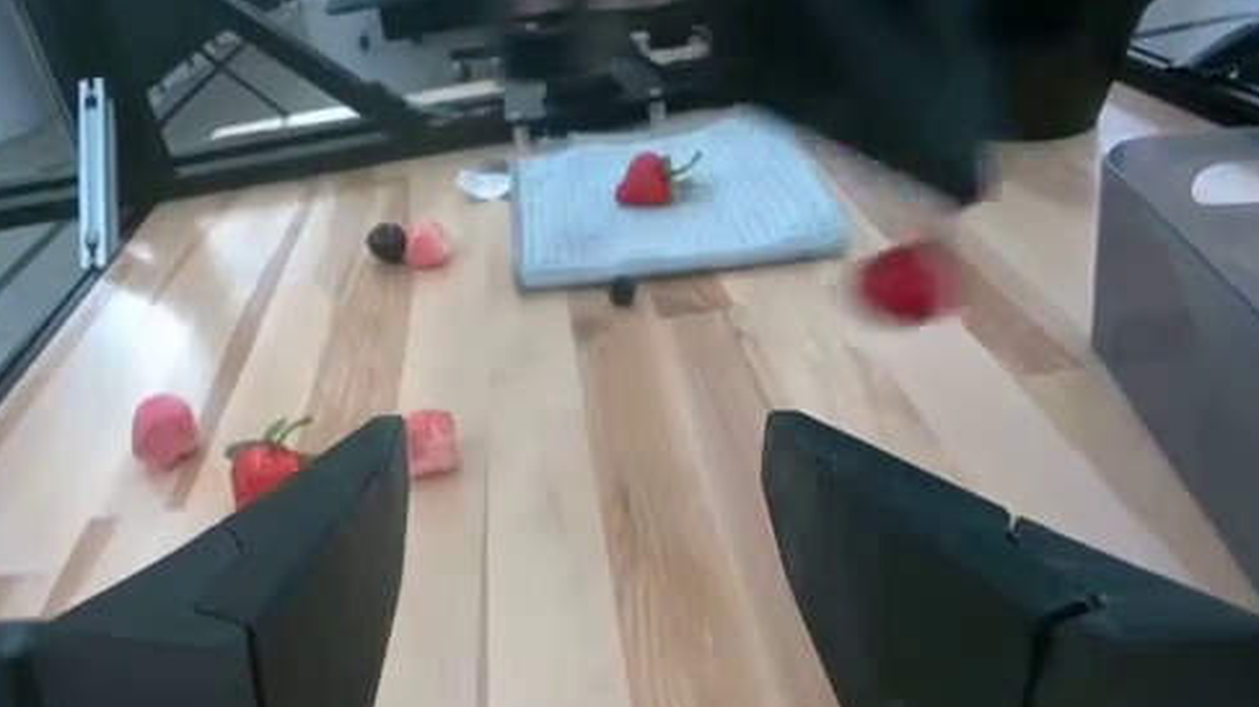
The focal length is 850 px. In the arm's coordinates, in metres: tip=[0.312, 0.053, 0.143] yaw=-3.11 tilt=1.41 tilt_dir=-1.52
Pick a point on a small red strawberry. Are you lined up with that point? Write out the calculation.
Small red strawberry: at (651, 179)
Going straight down, the gripper lands: below the picture
Error right in the picture ≈ 0.059 m
Error up in the picture ≈ 0.389 m
Picture right, in the arm's axes = (cos(yaw), sin(yaw)) = (cos(-3.11), sin(-3.11)) = (-1.000, -0.032)
Picture up, in the arm's axes = (-sin(yaw), cos(yaw)) = (0.032, -1.000)
Move = error right × picture right + error up × picture up = 0.059 × (-1.000, -0.032) + 0.389 × (0.032, -1.000) = (-0.047, -0.391) m
New position = tip + move = (0.312, 0.053) + (-0.047, -0.391) = (0.265, -0.338) m
Length of the move = √((-0.047)² + (-0.391)²) = 0.394 m
Lined up (within 0.02 m)? 0.394 ≥ 0.02, so no
